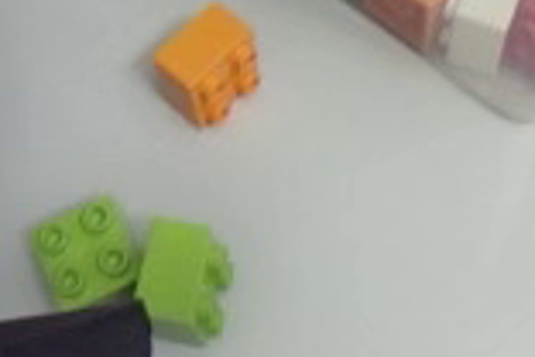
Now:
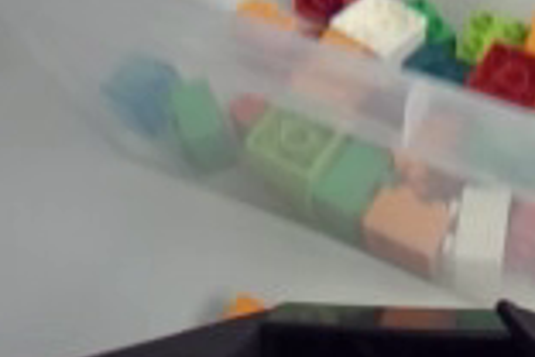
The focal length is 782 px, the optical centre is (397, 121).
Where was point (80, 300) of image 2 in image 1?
[42, 4]
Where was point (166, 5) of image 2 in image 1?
out of view
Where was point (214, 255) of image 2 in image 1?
out of view
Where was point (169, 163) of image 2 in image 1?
out of view
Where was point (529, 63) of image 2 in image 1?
out of view
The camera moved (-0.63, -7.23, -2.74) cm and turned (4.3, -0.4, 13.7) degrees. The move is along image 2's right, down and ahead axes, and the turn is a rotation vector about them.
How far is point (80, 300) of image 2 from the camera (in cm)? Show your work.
Match in image 1: (42, 4)
Lens distortion: too large to triangulate
Estimated depth ≈ 33.2 cm
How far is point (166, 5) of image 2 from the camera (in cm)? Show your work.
Match in image 1: out of view, so can't triangulate
Estimated depth ≈ 18.6 cm
